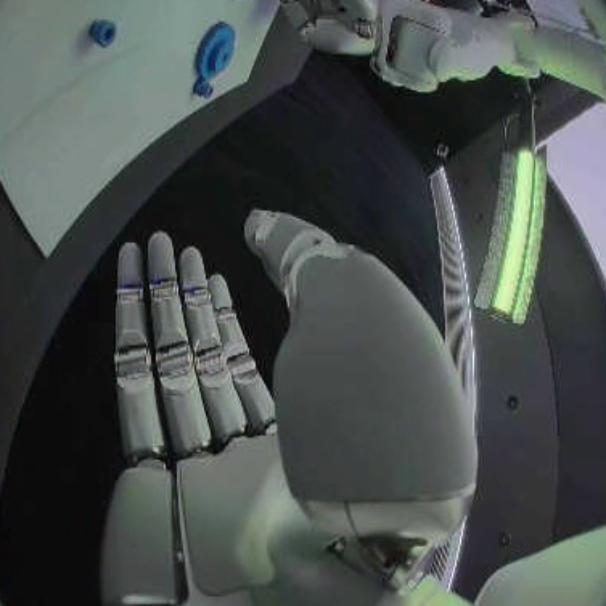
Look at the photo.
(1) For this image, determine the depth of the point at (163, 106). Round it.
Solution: 17 centimetres from the camera.
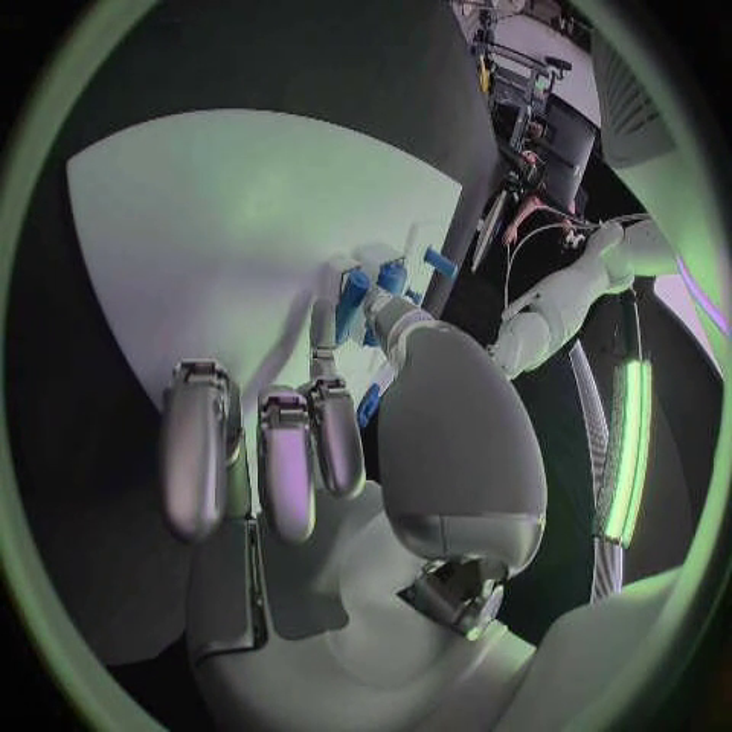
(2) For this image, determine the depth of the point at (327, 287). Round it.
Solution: 13 centimetres from the camera.
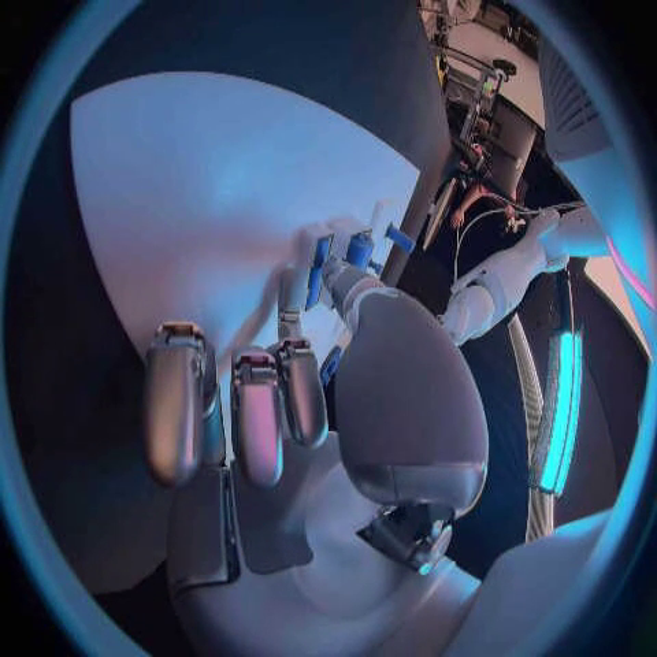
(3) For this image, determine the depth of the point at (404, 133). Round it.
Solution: 15 centimetres from the camera.
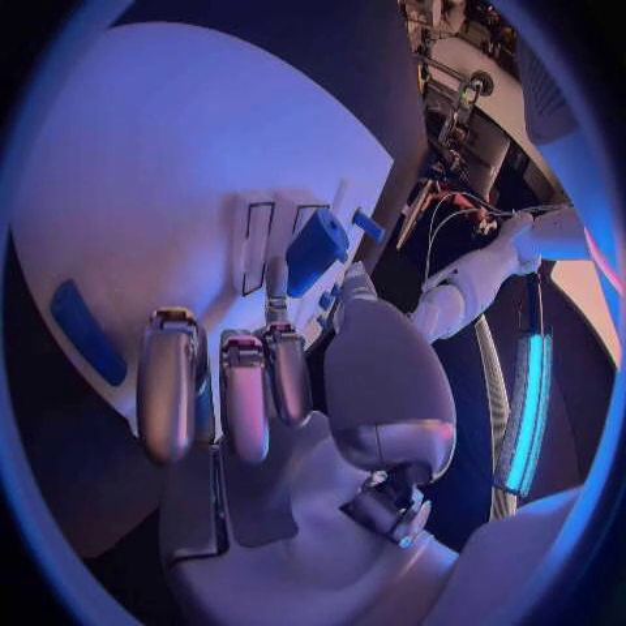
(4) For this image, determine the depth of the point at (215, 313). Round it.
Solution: 12 centimetres from the camera.
